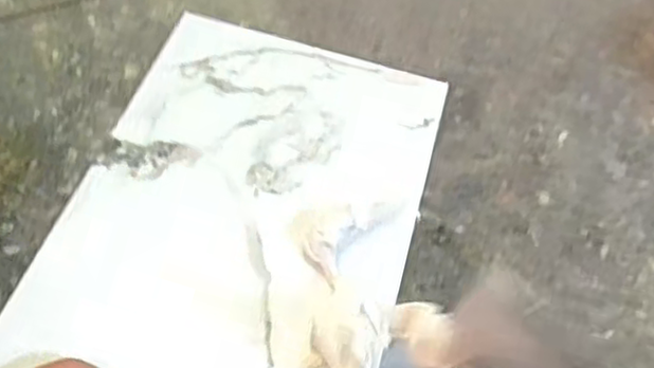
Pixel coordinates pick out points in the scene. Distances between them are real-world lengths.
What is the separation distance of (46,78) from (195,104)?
64.3 centimetres

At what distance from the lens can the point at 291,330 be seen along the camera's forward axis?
344mm

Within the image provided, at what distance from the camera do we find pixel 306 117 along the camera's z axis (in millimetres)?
431

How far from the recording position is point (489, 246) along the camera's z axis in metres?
0.987

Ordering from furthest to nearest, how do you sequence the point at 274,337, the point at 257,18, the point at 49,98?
the point at 257,18 > the point at 49,98 > the point at 274,337

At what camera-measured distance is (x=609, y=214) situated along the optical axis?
1047 millimetres

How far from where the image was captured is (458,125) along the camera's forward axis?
1075 millimetres

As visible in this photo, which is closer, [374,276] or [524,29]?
[374,276]

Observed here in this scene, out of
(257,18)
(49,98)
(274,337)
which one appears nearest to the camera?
(274,337)

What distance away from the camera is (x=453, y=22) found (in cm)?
115.9

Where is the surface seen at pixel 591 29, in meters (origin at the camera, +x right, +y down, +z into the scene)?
(0.401, -0.237, 1.203)

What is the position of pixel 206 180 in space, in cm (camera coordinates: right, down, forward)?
(-6.5, -0.2, 39.3)

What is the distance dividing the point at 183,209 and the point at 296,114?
3.71 inches

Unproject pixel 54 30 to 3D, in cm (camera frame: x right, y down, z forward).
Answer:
(-38.5, -21.7, 102.0)

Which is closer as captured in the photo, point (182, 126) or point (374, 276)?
point (374, 276)

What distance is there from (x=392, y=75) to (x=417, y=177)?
0.076 meters

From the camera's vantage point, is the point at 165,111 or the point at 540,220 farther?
the point at 540,220

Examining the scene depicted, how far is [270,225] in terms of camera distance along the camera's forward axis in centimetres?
38.0

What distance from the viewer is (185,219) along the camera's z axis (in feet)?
1.227

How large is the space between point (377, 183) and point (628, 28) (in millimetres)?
949

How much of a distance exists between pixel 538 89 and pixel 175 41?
2.598ft

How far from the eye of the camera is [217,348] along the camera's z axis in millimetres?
337

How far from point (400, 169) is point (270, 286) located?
0.354 feet
